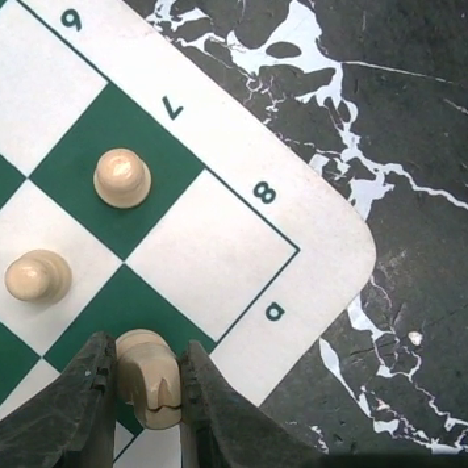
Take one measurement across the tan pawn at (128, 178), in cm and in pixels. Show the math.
Physical size ≈ 1.4 cm
Edges: (93, 178), (150, 178)
Size in the image = 150 - 93 = 57 px
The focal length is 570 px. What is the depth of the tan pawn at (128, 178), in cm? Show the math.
Distance from the camera = focal length * physical size / size in the image = 570 * 1.4 / 57 = 14.0 cm
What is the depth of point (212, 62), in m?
0.17
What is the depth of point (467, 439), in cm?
17.4
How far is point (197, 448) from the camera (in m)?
0.08
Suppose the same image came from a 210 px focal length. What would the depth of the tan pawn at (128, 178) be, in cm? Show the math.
Distance from the camera = focal length * physical size / size in the image = 210 * 1.4 / 57 = 5.2 cm
